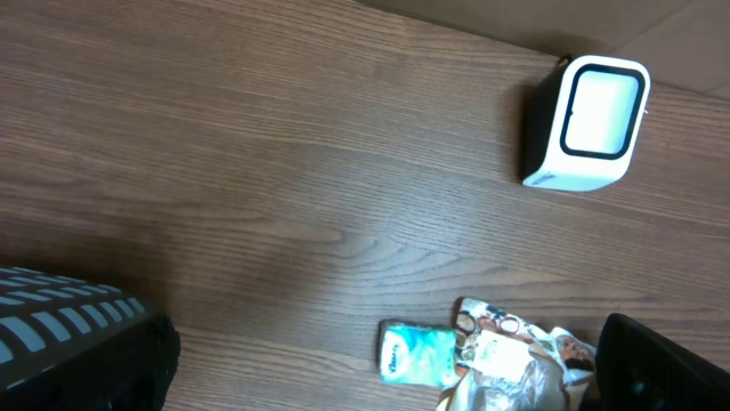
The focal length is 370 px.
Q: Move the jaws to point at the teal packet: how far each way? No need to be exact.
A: Right 5 centimetres; down 21 centimetres.
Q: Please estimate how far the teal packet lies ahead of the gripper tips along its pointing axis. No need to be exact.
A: Roughly 19 centimetres.
